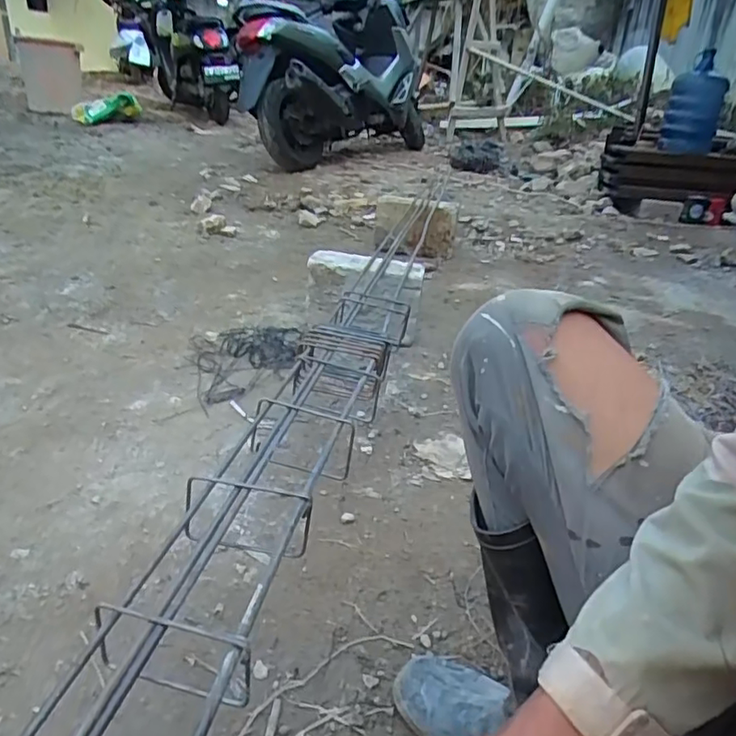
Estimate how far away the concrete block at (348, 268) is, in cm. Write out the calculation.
Edges: (307, 266), (422, 285)
Physical span: about 29.8 cm
Span in the image = sqrt((422 - 307)^2 + (285 - 266)^2) = 117 px
Focal length: about 590 px
Depth = focal length * physical span / span in the image = 590 * 29.8 / 117 = 150.3 cm
